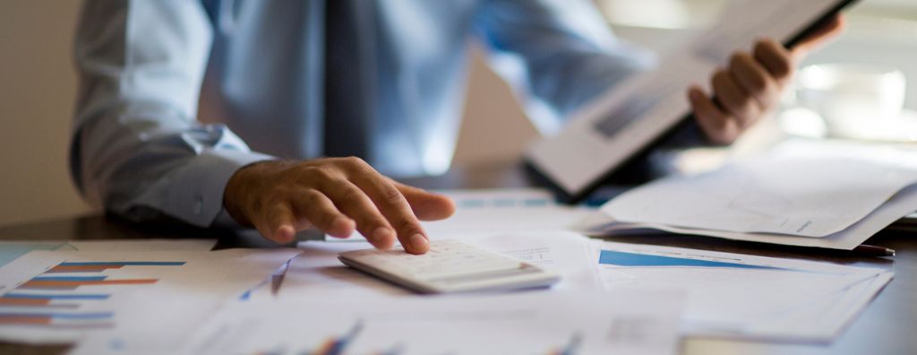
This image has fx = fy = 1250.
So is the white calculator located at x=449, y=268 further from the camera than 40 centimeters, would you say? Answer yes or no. yes
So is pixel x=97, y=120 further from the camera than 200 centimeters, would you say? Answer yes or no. no
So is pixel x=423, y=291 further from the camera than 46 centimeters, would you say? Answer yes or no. yes
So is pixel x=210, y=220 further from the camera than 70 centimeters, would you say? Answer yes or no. yes
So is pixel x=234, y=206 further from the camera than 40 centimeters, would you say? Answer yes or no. yes
